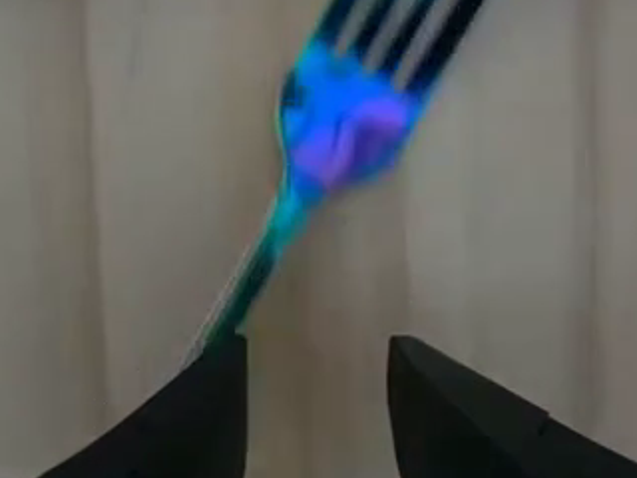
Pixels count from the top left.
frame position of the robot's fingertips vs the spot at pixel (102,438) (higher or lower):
higher
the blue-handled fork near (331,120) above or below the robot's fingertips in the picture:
above
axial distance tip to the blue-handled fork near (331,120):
0.02 meters
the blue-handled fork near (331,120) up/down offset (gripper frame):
up: 0.04 meters
